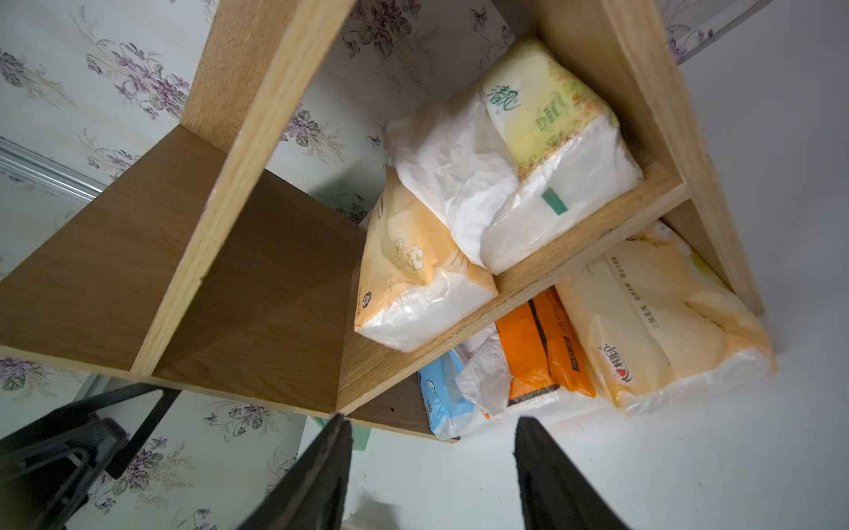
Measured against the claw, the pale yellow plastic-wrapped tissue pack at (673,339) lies right.
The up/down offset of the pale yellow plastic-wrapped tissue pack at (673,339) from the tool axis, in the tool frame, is 45 mm down.
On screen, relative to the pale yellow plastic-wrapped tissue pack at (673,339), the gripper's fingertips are lower.
